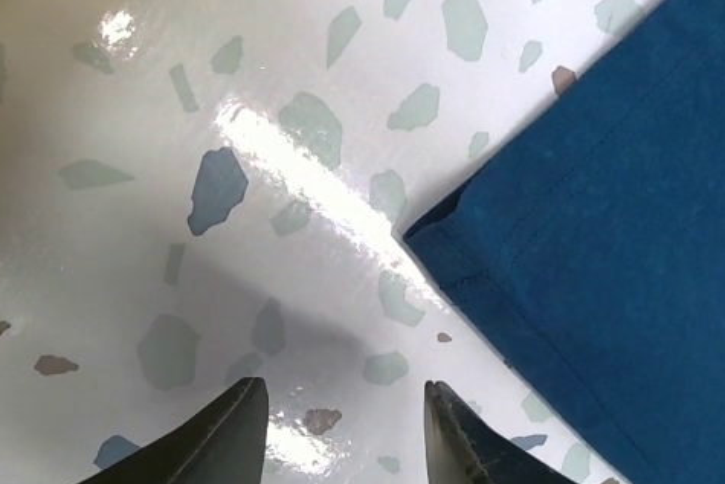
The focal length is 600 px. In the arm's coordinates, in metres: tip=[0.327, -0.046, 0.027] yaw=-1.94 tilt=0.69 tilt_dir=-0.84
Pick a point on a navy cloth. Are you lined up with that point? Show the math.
Navy cloth: pixel (649, 252)
Where the gripper would land if it went straight down: (322, 370)
Error right in the image ≈ 0.113 m
Error up in the image ≈ 0.028 m
Image right, in the arm's axes = (cos(yaw), sin(yaw)) = (cos(-1.94), sin(-1.94)) = (-0.361, -0.933)
Image up, in the arm's axes = (-sin(yaw), cos(yaw)) = (0.933, -0.361)
Move = error right × image right + error up × image up = 0.113 × (-0.361, -0.933) + 0.028 × (0.933, -0.361) = (-0.015, -0.116) m
New position = tip + move = (0.327, -0.046) + (-0.015, -0.116) = (0.312, -0.162) m
Length of the move = √((-0.015)² + (-0.116)²) = 0.117 m
Lined up (within 0.02 m)? 0.117 ≥ 0.02, so no
